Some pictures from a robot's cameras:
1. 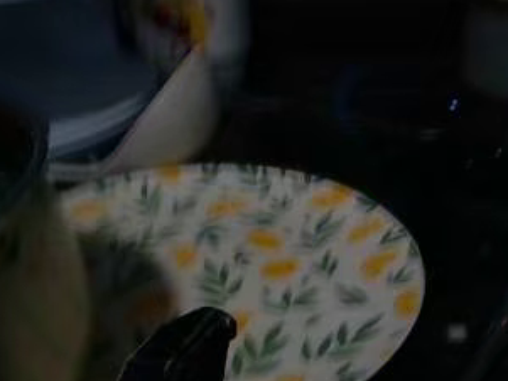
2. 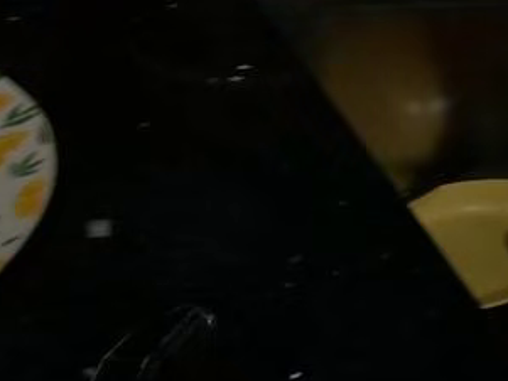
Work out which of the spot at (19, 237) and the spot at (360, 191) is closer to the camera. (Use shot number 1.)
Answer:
the spot at (19, 237)
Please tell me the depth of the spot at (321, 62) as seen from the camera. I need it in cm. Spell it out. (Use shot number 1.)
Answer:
fifty-four centimetres
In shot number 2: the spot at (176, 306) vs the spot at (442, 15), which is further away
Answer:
the spot at (442, 15)
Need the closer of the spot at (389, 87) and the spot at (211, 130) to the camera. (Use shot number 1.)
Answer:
the spot at (211, 130)
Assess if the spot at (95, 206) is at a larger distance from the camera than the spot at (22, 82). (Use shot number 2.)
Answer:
no
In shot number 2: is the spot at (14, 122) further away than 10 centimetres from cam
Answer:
yes
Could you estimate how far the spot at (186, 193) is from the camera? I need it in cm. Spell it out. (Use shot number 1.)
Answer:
thirty-five centimetres
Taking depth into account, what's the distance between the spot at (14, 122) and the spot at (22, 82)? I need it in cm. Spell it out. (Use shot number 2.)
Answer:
four centimetres
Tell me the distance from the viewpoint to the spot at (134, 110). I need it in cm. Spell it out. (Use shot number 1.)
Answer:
forty-three centimetres
